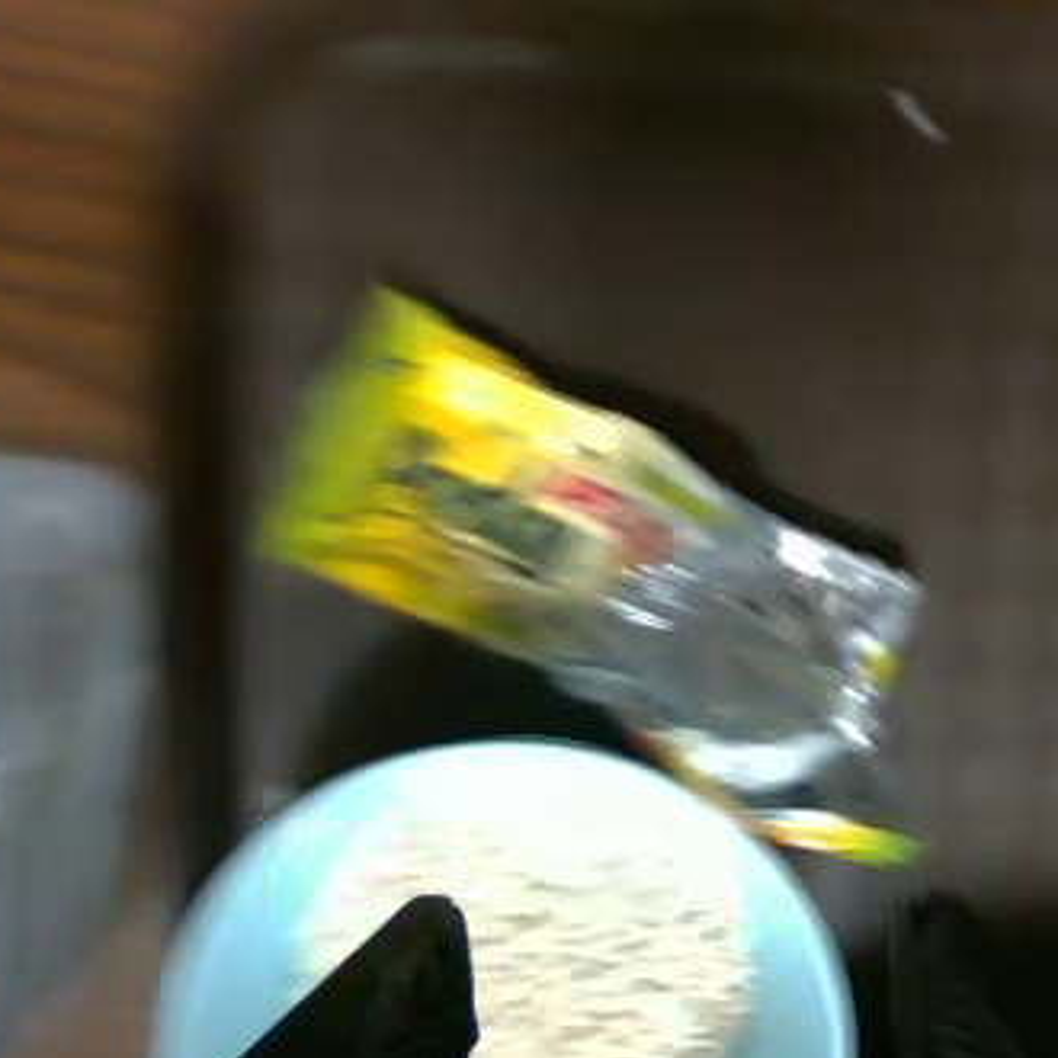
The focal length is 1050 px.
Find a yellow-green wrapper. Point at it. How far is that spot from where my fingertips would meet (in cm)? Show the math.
Where the fingertips would meet: pixel (670, 947), depth ~ 9.5 cm
Yellow-green wrapper: pixel (581, 578), depth ~ 21.0 cm
Forward = object depth - fingertip depth = 21.0 - 9.5 = 11.5 cm
Right of the fingertips ~ -1.9 cm
Down from the fingertips ~ -3.4 cm
Total distance = sqrt(forward**2 + right**2 + down**2) = sqrt(11.5**2 + (-1.9)**2 + (-3.4)**2) = 12.1 cm
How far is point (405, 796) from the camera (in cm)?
19.1
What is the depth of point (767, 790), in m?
0.22
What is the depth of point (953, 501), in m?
0.22
